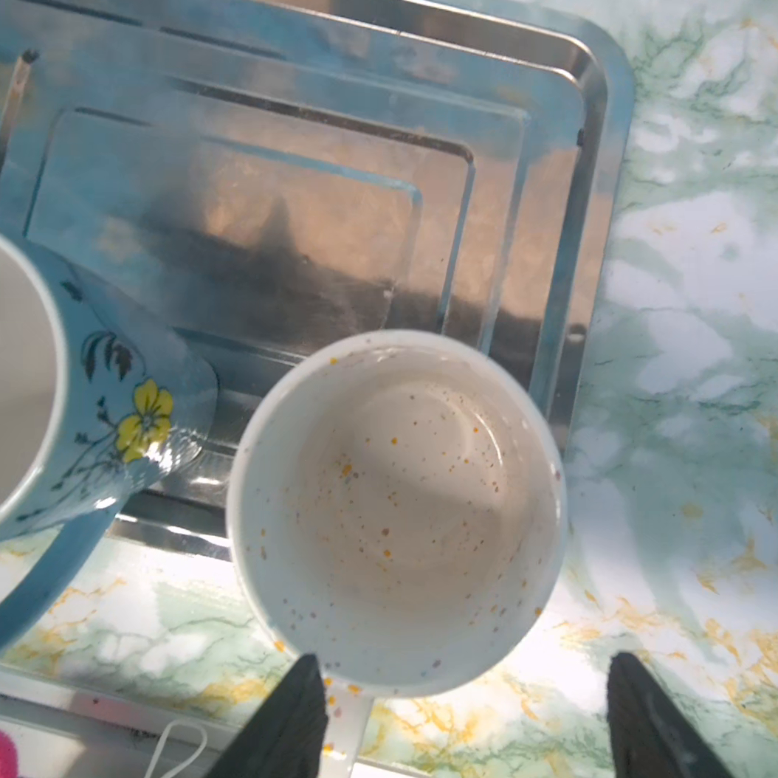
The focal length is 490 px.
The true width of the white speckled cup at pixel (397, 494) is 3 inches.
From where the picture was taken, the white speckled cup at pixel (397, 494) is about 9 inches away.
